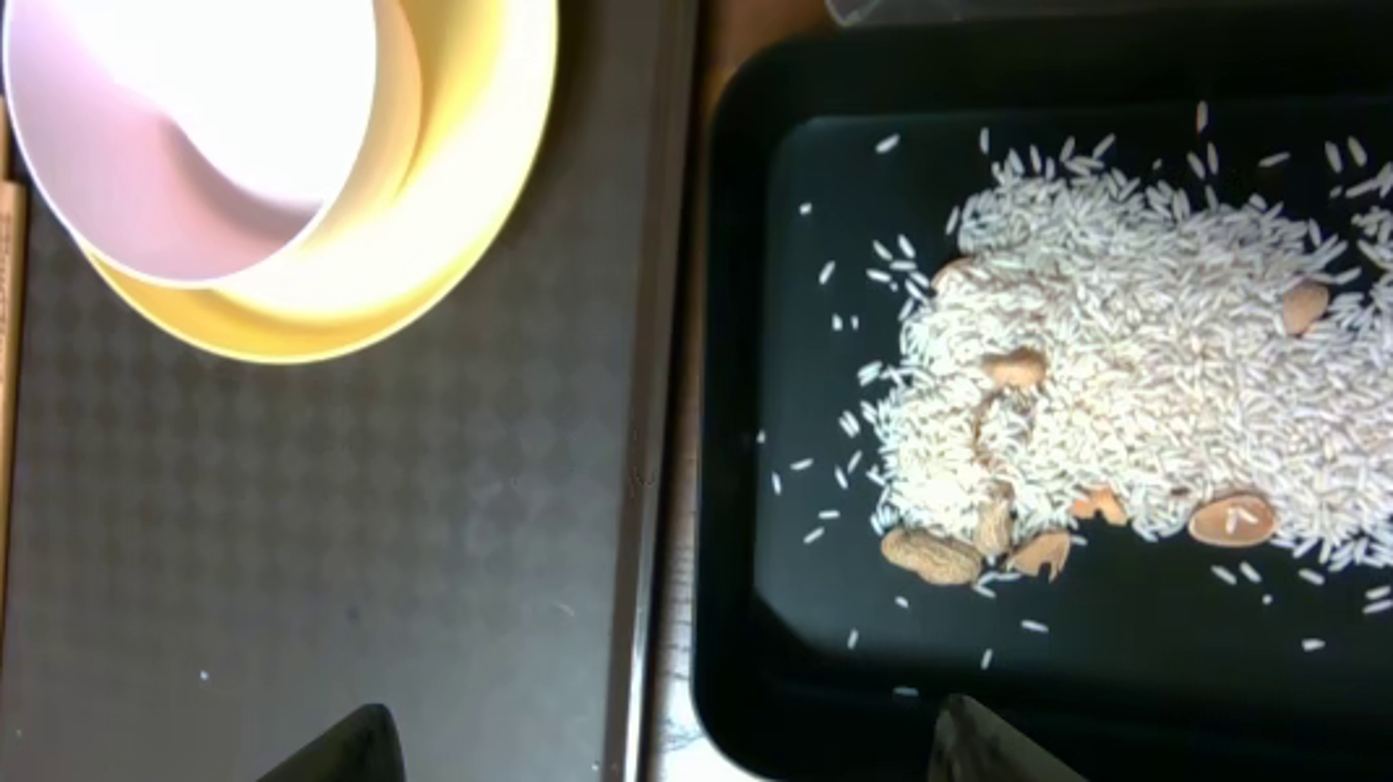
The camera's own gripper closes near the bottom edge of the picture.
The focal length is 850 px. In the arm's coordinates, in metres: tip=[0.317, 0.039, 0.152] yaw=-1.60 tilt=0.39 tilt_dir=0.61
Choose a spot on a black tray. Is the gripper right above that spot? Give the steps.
Black tray: at (319, 538)
Going straight down, the gripper lands at: (784, 523)
Error right in the image ≈ -0.160 m
Error up in the image ≈ -0.014 m
Image right, in the arm's axes = (cos(yaw), sin(yaw)) = (cos(-1.60), sin(-1.60)) = (-0.029, -1.000)
Image up, in the arm's axes = (-sin(yaw), cos(yaw)) = (1.000, -0.029)
Move = error right · image right + error up · image up = -0.160 · (-0.029, -1.000) + (-0.014) · (1.000, -0.029) = (-0.009, 0.160) m
New position = tip + move = (0.317, 0.039) + (-0.009, 0.160) = (0.308, 0.199) m
Length of the move = √((-0.009)² + 0.160²) = 0.160 m
Lined up (within 0.02 m)? 0.160 ≥ 0.02, so no
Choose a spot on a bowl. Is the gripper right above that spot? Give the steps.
Bowl: at (215, 115)
Going straight down, the gripper lands at: (784, 523)
Error right in the image ≈ -0.186 m
Error up in the image ≈ 0.127 m
Image right, in the arm's axes = (cos(yaw), sin(yaw)) = (cos(-1.60), sin(-1.60)) = (-0.029, -1.000)
Image up, in the arm's axes = (-sin(yaw), cos(yaw)) = (1.000, -0.029)
Move = error right · image right + error up · image up = -0.186 · (-0.029, -1.000) + 0.127 · (1.000, -0.029) = (0.132, 0.182) m
New position = tip + move = (0.317, 0.039) + (0.132, 0.182) = (0.449, 0.221) m
Length of the move = √(0.132² + 0.182²) = 0.225 m
Lined up (within 0.02 m)? 0.225 ≥ 0.02, so no
